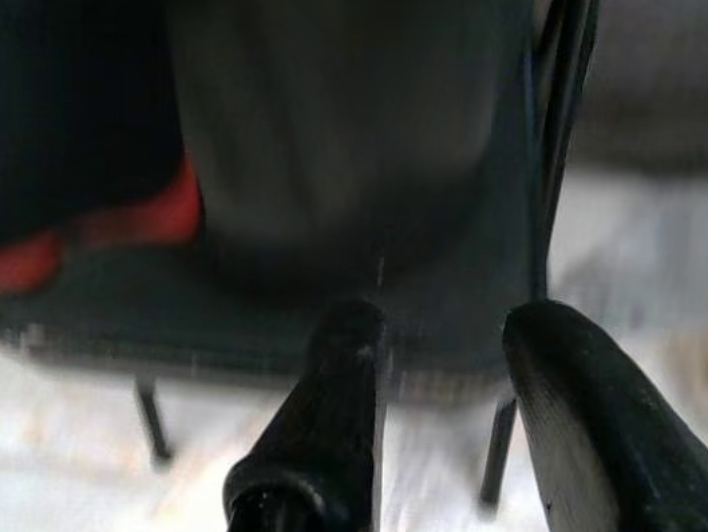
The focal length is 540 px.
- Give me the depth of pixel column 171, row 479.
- approx. 67.3 cm
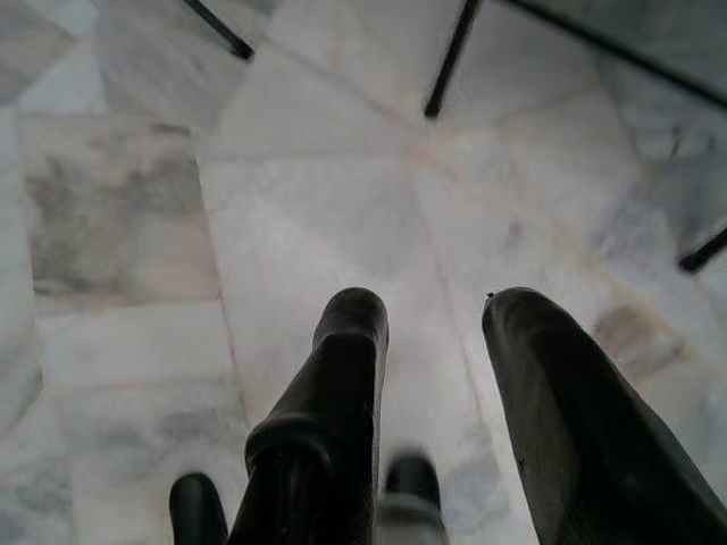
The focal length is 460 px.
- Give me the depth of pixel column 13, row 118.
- approx. 83.1 cm
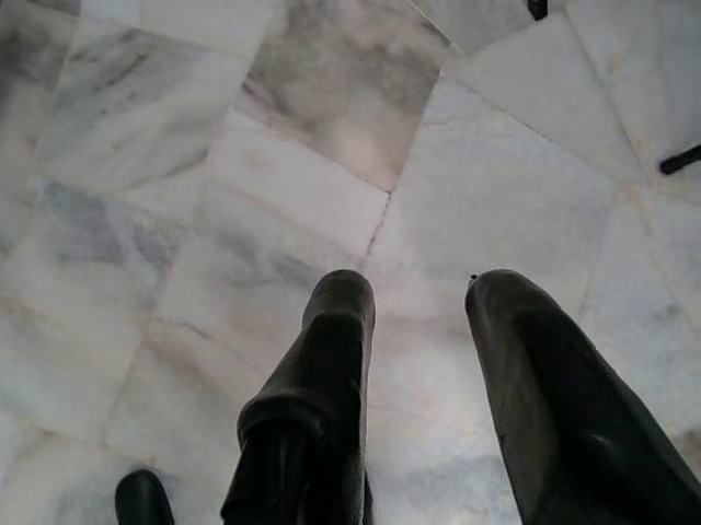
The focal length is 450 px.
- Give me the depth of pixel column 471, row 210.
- approx. 68.0 cm
